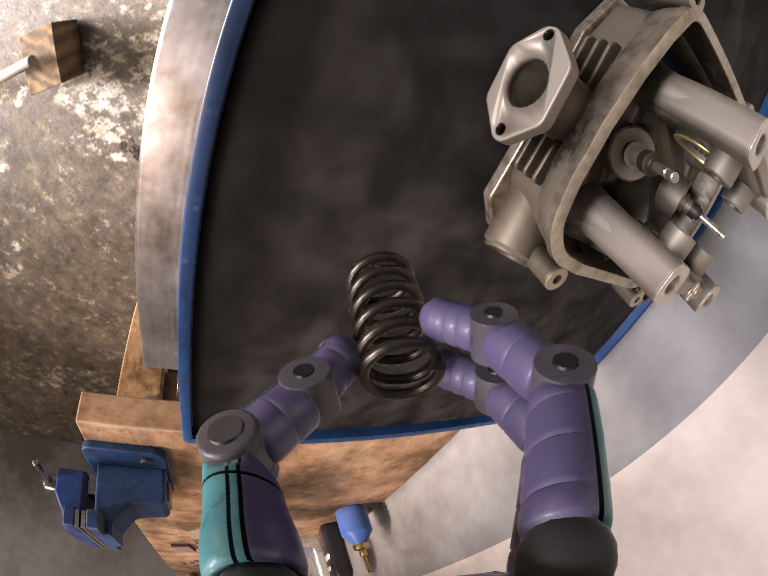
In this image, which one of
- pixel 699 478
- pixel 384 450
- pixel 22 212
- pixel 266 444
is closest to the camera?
pixel 266 444

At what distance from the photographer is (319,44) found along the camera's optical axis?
0.12 m

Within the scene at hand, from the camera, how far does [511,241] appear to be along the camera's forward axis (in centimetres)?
18.3

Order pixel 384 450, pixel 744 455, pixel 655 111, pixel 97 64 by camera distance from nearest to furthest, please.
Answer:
pixel 655 111 → pixel 744 455 → pixel 384 450 → pixel 97 64

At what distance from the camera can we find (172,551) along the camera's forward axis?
82.9 cm

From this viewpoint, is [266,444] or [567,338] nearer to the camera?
[266,444]

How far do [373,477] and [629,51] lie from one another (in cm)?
75.8

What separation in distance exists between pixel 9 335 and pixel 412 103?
2.00m

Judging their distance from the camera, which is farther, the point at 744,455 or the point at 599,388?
the point at 599,388

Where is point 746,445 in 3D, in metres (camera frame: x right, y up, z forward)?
(0.371, -0.161, 0.224)

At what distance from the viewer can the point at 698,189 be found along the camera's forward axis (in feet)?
0.62

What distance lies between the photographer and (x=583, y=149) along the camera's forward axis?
129 mm

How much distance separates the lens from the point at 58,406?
1.45m

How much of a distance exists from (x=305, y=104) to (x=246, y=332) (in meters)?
0.14

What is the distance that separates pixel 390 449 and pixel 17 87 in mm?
1406

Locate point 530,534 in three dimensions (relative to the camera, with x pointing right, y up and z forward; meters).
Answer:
(0.017, -0.028, 0.033)

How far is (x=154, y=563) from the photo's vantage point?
55.55 inches

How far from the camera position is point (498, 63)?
150 millimetres

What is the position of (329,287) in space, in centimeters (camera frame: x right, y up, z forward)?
(-3.1, 0.0, 21.3)

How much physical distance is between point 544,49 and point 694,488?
0.45 m

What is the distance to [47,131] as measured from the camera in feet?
2.38

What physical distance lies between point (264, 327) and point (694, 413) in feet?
1.43

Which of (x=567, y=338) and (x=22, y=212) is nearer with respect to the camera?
(x=567, y=338)
